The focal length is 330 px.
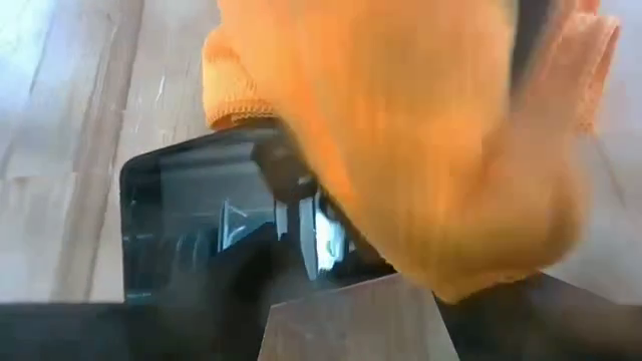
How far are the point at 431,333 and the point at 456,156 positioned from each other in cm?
7.9

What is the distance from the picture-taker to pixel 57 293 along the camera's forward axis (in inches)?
5.47

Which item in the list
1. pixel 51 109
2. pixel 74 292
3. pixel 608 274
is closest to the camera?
pixel 608 274

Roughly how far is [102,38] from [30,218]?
10.9cm

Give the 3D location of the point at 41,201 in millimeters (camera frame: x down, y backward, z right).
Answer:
(8, -156, -137)

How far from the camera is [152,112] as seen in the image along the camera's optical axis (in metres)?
0.166

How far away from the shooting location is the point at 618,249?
0.384 ft

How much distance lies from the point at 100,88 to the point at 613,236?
0.811ft

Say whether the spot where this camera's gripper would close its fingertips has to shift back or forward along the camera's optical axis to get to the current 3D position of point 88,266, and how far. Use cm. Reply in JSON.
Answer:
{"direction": "forward", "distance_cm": 3.2}

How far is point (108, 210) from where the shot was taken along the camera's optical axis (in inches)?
5.90

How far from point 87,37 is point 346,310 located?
21.3cm

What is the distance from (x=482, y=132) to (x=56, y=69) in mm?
229

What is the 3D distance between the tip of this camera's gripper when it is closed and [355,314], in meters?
0.033

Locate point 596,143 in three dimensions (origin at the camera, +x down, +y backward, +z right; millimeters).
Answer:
(-16, -131, 112)

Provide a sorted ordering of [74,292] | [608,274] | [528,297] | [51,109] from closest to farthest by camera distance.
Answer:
1. [528,297]
2. [608,274]
3. [74,292]
4. [51,109]

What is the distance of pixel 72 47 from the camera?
0.190 metres

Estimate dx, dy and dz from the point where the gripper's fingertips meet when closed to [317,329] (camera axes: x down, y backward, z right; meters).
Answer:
(0.036, -0.012, -0.012)

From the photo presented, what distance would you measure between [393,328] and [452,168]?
7.7 cm

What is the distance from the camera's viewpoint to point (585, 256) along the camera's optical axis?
0.118m

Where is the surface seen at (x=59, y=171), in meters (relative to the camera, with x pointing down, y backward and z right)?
(-0.006, -0.161, -0.132)

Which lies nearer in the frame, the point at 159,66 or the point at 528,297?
the point at 528,297

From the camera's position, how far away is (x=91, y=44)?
0.189m

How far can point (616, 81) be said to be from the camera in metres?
0.139

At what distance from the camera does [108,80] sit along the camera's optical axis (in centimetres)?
17.7

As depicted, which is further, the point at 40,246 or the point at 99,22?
the point at 99,22

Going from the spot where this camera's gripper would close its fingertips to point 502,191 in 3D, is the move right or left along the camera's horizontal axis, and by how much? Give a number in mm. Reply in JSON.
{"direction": "right", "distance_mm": 26}

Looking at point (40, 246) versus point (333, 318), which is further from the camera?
point (40, 246)
